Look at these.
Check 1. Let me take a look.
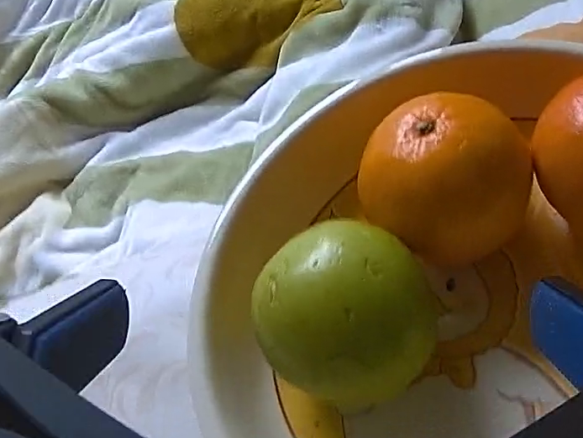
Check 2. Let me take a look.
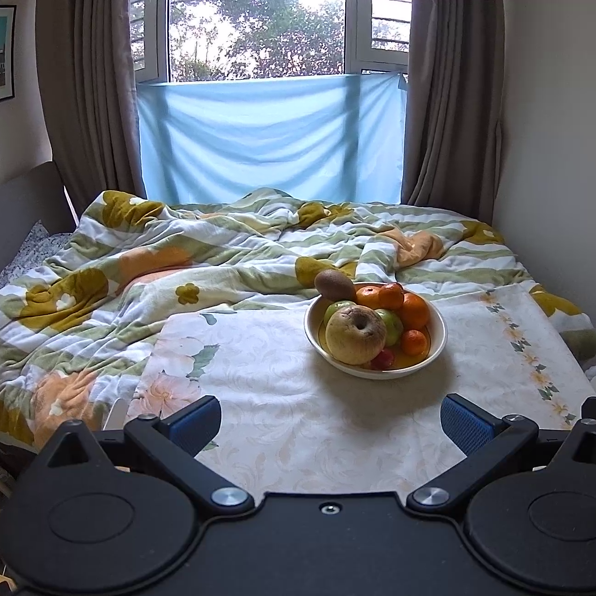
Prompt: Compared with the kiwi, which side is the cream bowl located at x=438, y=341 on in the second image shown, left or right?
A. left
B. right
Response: B.

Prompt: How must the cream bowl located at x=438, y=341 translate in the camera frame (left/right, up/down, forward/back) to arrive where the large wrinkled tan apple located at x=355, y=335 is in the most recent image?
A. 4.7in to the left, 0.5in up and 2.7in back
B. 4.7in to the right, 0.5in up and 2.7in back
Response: A.

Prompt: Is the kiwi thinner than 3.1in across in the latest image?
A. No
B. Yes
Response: B.

